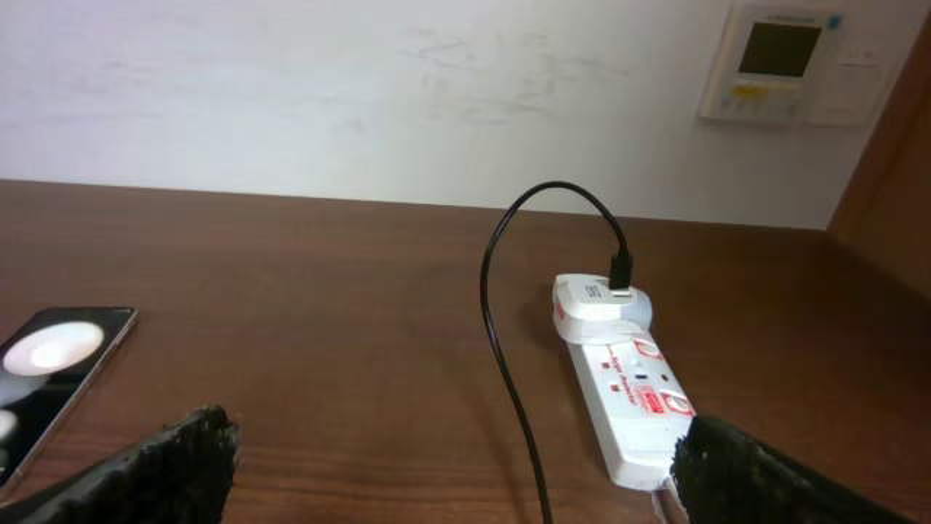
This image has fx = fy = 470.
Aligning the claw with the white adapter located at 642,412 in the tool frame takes 11.3 centimeters right and 13.9 centimeters down.
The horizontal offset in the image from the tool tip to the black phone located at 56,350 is 28.6 centimeters left.
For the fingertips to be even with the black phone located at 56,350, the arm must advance 19.9 centimeters.
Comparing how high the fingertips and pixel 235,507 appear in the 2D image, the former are higher.
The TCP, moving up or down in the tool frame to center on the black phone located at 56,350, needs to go 12.2 centimeters down.
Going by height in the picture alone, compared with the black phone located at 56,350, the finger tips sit lower.
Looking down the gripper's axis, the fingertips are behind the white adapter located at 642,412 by 15.9 centimeters.
